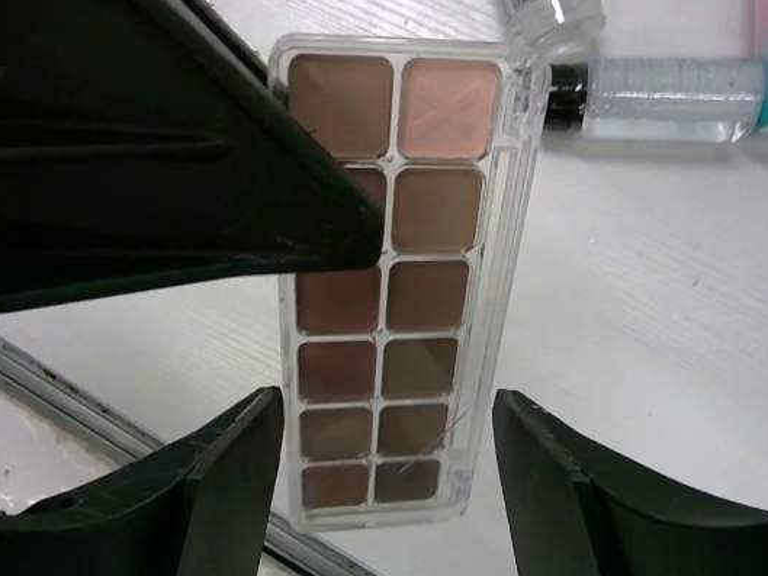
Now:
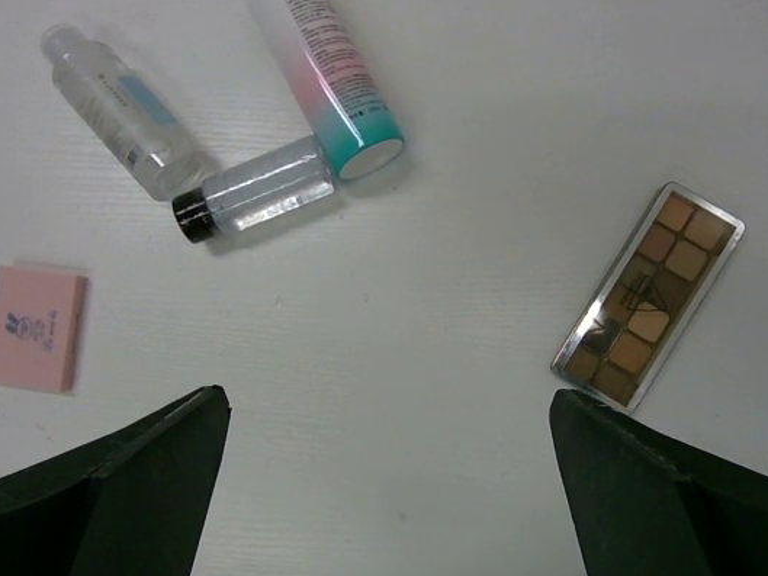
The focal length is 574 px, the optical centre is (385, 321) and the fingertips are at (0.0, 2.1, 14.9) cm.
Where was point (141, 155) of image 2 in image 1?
out of view
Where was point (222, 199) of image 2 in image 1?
[615, 100]
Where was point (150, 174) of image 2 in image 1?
[540, 24]
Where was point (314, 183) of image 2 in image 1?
[713, 119]
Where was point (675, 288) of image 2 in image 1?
out of view
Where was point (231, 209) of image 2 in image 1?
[606, 112]
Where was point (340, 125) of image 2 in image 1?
out of view
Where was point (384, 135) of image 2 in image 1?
out of view
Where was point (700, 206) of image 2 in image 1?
out of view
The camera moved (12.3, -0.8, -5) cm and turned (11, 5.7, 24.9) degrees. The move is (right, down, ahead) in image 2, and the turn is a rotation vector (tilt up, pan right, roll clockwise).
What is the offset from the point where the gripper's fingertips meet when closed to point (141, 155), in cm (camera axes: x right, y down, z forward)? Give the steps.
Match in image 1: out of view, so can't triangulate
Depth ≈ 31.6 cm
Right of the camera ≈ -13.6 cm
Down from the camera ≈ -9.2 cm
Offset = (right, down, depth) - fingertips = (-13.6, -9.2, 31.6) - (0.0, 2.1, 14.9) = (-13.6, -11.3, 16.7) cm
Between the fingers? no
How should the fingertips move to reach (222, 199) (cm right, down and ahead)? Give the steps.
Match in image 1: (615, 100)
Lens distortion: small
With the camera's turn undone = (615, 100) rotated by (-11, -5.7, -24.9) degrees = (460, 164)
Shift in x = 460 - 222 = 238 px
Pixels from centre = 460 - 385 = 75 px
Depth = (focal length · move right - pixels from centre · move ahead) / shift = (574 · 12.3 - 75 · (-5)) / 238 = (7060.2 - (-375)) / 238 = 7435.2 / 238 = 31.2 cm
Right of the camera = (x - centre x) · depth / focal length = (222 - 385) · 31.2 / 574 = -8.9 cm
Down from the camera = (y - centre y) · depth / focal length = (199 - 321) · 31.2 / 574 = -6.6 cm
Offset = (right, down, depth) - fingertips = (-8.9, -6.6, 31.2) - (0.0, 2.1, 14.9) = (-8.9, -8.7, 16.3) cm
Between the fingers? no
